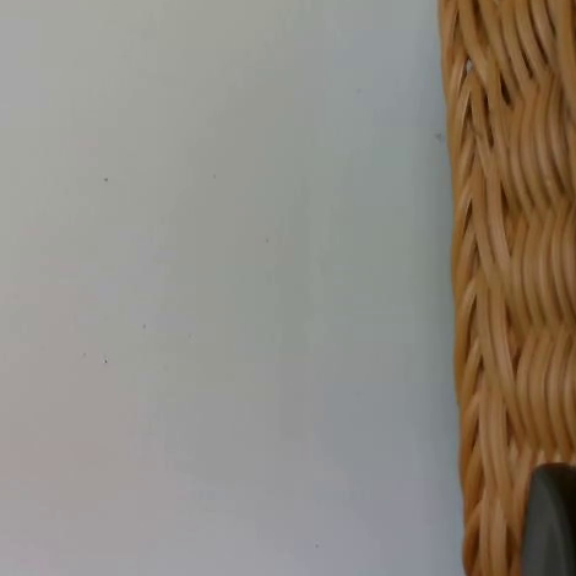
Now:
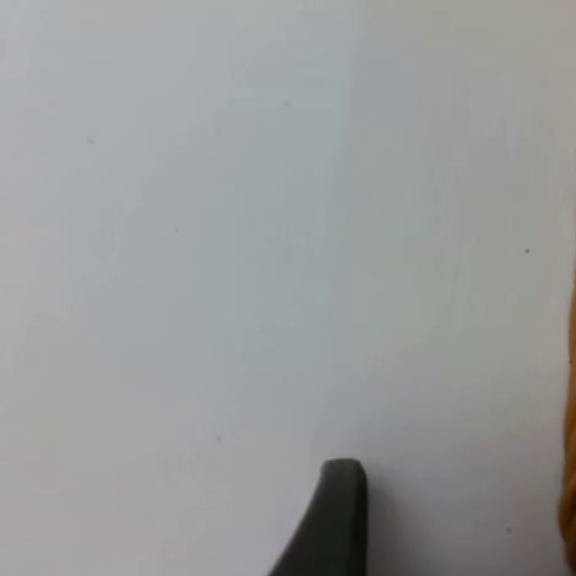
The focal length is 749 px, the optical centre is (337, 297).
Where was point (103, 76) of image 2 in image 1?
out of view
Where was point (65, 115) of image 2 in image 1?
out of view
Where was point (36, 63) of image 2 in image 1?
out of view
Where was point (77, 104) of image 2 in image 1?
out of view
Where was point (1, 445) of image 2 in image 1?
out of view
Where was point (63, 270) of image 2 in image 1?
out of view
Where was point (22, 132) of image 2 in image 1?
out of view
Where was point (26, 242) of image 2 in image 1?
out of view
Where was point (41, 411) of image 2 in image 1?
out of view
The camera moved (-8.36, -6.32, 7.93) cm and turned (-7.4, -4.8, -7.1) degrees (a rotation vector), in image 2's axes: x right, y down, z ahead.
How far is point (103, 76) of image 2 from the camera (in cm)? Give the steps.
Match in image 1: out of view, so can't triangulate
Estimated depth ≈ 13.1 cm
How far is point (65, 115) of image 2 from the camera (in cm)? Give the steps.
Match in image 1: out of view, so can't triangulate
Estimated depth ≈ 13.0 cm
